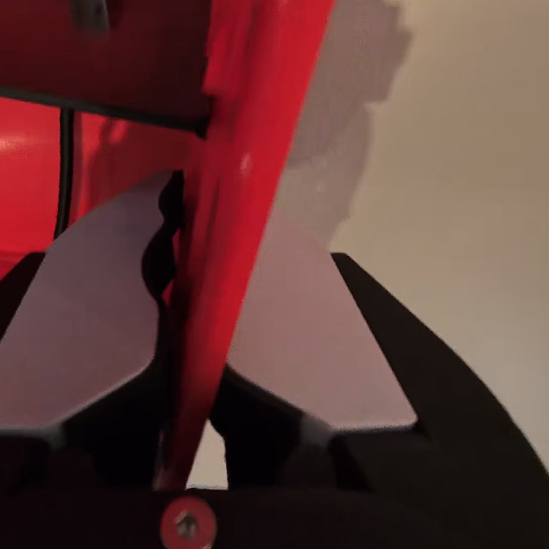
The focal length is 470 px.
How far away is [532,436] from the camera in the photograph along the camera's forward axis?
27.1cm

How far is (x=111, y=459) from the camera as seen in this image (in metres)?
0.07

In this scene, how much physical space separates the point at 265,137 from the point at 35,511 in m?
0.05

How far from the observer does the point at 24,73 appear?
79 millimetres

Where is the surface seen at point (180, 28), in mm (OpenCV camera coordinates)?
(-22, -59, 100)

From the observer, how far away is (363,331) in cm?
8.5

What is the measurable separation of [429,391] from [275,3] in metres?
0.06

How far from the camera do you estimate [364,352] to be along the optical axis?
0.266 feet

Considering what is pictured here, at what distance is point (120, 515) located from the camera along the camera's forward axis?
2.12 inches

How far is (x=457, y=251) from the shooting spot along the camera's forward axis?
18.7 centimetres

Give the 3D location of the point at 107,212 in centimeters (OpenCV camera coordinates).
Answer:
(-3.9, -1.5, 10.2)

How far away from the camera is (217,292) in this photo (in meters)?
0.06

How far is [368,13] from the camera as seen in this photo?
12.6 centimetres

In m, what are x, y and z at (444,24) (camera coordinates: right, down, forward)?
(0.046, -0.070, 0.129)
